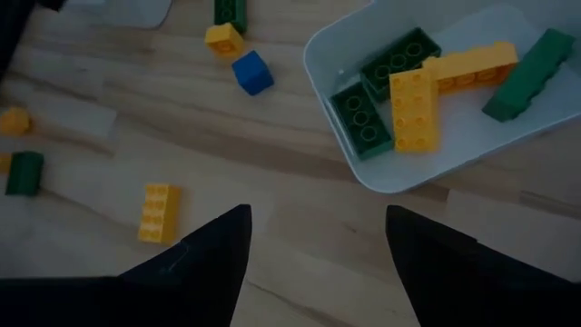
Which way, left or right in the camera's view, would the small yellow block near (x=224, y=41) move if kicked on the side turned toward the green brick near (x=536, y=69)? left
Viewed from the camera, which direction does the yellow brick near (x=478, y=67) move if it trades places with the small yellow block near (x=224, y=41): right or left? left
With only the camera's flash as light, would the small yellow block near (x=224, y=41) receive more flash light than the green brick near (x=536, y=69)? no
